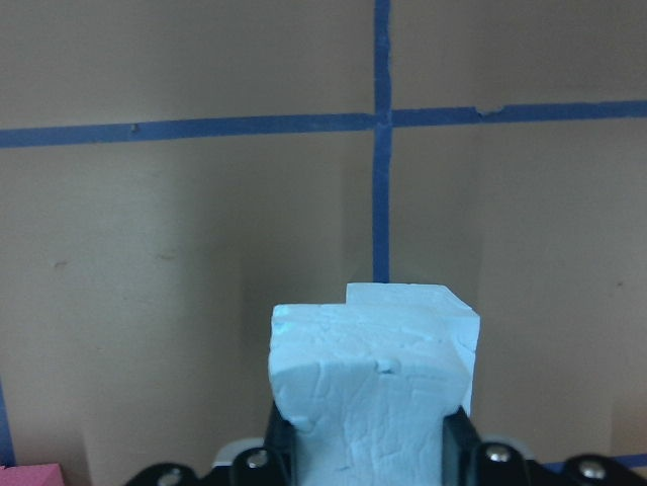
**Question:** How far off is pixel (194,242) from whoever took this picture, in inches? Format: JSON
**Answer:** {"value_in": 10.8}

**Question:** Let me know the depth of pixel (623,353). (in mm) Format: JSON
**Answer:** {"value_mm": 305}

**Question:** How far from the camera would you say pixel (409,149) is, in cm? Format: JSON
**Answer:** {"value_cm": 27.1}

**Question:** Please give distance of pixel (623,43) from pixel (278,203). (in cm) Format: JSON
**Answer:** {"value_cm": 21.7}

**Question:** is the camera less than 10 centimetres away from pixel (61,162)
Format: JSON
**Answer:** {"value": false}

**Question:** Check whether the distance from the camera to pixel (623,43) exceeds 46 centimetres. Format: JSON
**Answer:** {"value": false}

